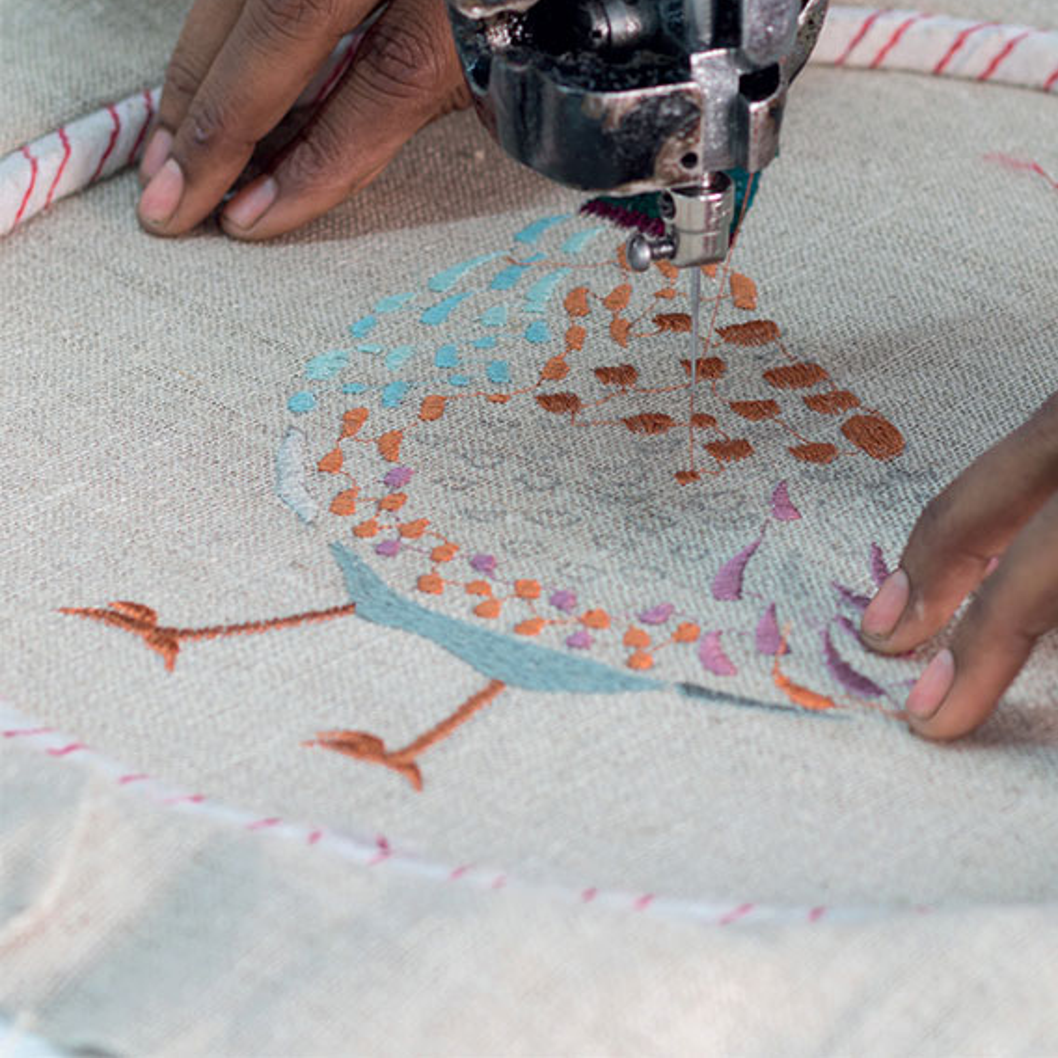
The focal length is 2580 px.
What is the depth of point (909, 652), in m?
0.46
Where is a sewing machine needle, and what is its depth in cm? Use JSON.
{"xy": [695, 339], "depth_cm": 48.8}
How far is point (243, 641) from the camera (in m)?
0.46
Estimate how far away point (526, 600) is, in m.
0.47
